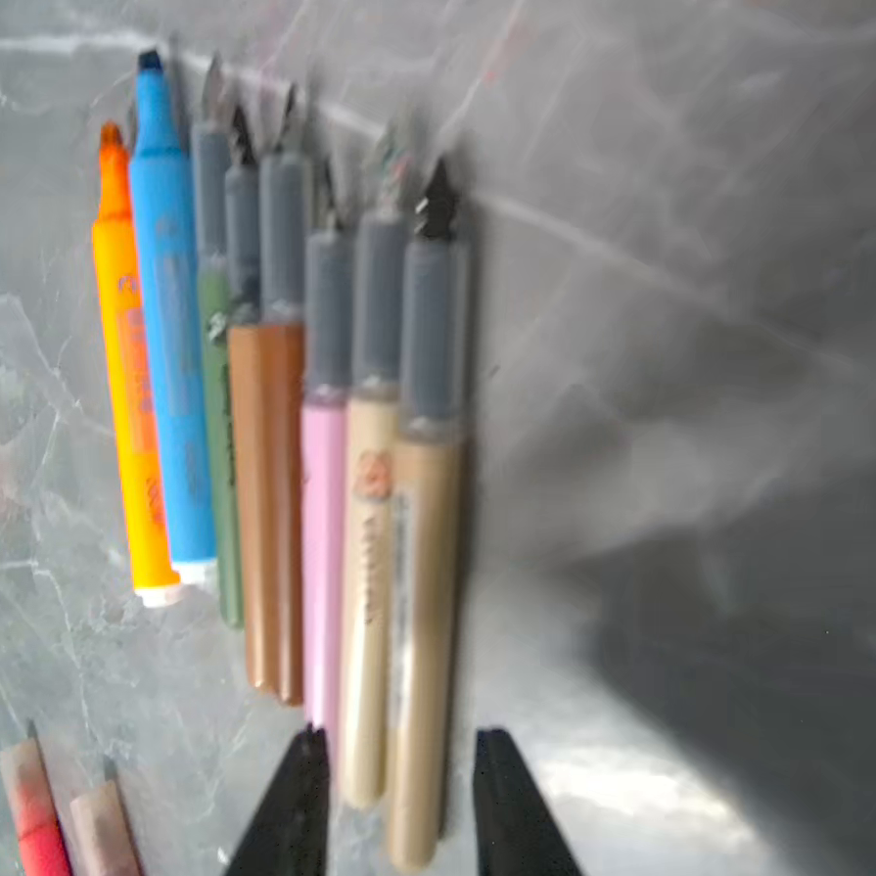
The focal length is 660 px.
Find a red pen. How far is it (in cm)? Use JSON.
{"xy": [22, 763], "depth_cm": 29.6}
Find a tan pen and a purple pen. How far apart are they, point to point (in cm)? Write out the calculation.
Tan pen: pixel (426, 458), depth ≈ 11.0 cm
Purple pen: pixel (100, 820), depth ≈ 23.5 cm
Gap across the image ≈ 17.4 cm
Depth gap = 23.5 - 11.0 = 12.5 cm
Straight-line distance = √(gap across the image² + depth gap²) = √(17.4² + 12.5²) = 21.4 cm
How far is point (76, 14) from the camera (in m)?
0.205
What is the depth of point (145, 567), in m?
0.177
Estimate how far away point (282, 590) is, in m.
0.142
